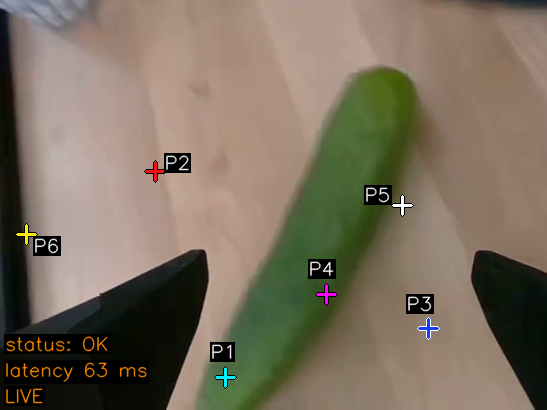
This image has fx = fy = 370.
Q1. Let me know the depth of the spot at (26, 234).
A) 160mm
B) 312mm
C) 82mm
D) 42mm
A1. B

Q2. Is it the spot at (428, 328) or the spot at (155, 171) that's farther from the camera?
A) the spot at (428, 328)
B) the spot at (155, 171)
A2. B

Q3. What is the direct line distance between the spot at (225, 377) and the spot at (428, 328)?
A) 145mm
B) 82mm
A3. B

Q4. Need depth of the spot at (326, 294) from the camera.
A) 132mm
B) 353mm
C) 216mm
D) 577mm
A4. A

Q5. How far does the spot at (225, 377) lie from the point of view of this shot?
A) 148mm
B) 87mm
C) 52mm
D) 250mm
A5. A

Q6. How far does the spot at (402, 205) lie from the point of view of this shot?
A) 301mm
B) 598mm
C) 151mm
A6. C

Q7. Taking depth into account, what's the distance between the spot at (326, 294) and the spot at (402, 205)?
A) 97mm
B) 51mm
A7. B

